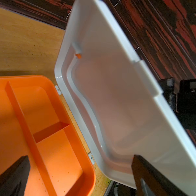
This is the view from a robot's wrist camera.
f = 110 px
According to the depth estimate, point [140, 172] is 3.8 inches from the camera.
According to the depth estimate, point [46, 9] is 19.2 inches from the camera.
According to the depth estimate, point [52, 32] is 20.9 inches from the camera.
